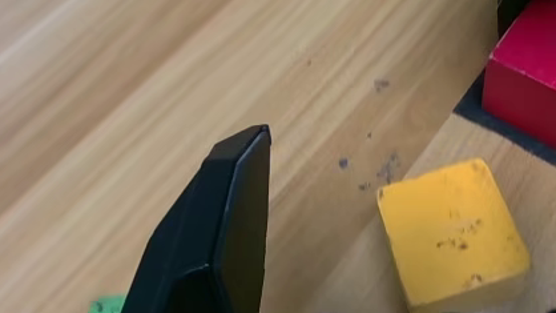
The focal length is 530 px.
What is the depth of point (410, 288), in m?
0.156
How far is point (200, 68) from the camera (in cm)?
26.5
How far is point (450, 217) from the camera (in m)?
0.166
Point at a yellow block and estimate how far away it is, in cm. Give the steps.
Location: (451, 240)
Opposite edges: (430, 172), (476, 302)
Apparent span = sqrt((476 - 430)^2 + (302 - 172)^2) = 138 px
Real span: about 4.3 cm
Distance = focal length * real span / apparent span = 530 * 4.3 / 138 = 16.5 cm
